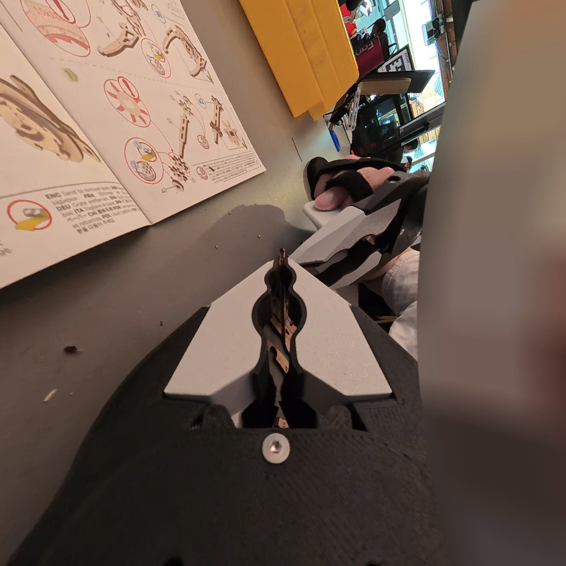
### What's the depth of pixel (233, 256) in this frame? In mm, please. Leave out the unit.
164

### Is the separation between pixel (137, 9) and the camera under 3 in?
no

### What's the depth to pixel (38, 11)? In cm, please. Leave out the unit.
9.7

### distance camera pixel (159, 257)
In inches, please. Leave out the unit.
4.6

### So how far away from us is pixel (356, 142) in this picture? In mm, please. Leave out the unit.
2244

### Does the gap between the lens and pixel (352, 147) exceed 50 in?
yes

